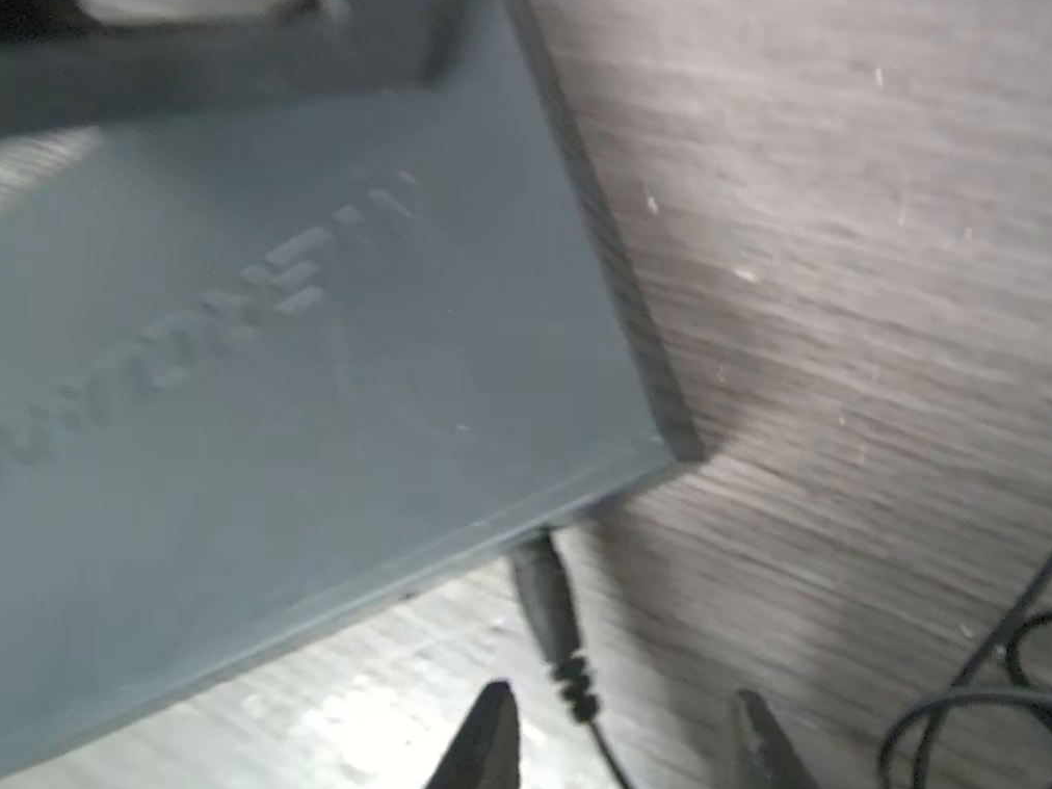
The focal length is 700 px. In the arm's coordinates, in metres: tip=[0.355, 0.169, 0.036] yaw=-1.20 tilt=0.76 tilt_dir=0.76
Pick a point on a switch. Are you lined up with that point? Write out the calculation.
Switch: pixel (251, 363)
Going straight down, the gripper lands at: (664, 681)
Offset right in the picture ≈ -0.067 m
Offset up in the picture ≈ 0.049 m
Picture right, in the arm's axes = (cos(yaw), sin(yaw)) = (cos(-1.20), sin(-1.20)) = (0.362, -0.932)
Picture up, in the arm's axes = (-sin(yaw), cos(yaw)) = (0.932, 0.362)
Move = offset right × picture right + offset up × picture up = -0.067 × (0.362, -0.932) + 0.049 × (0.932, 0.362) = (0.021, 0.080) m
Goal = tip + move = (0.355, 0.169) + (0.021, 0.080) = (0.376, 0.249) m
Length of the move = √(0.021² + 0.080²) = 0.083 m
Lined up (within 0.02 m)? 0.083 ≥ 0.02, so no
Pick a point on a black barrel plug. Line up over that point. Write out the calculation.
Black barrel plug: pixel (547, 612)
Going straight down, the gripper lands at: (664, 681)
Offset right in the picture ≈ -0.015 m
Offset up in the picture ≈ 0.011 m
Picture right, in the arm's axes = (cos(yaw), sin(yaw)) = (cos(-1.20), sin(-1.20)) = (0.362, -0.932)
Picture up, in the arm's axes = (-sin(yaw), cos(yaw)) = (0.932, 0.362)
Move = offset right × picture right + offset up × picture up = -0.015 × (0.362, -0.932) + 0.011 × (0.932, 0.362) = (0.005, 0.018) m
Goal = tip + move = (0.355, 0.169) + (0.005, 0.018) = (0.360, 0.187) m
Length of the move = √(0.005² + 0.018²) = 0.019 m
Lined up before the move (within 0.02 m)? 0.019 < 0.02, so yes
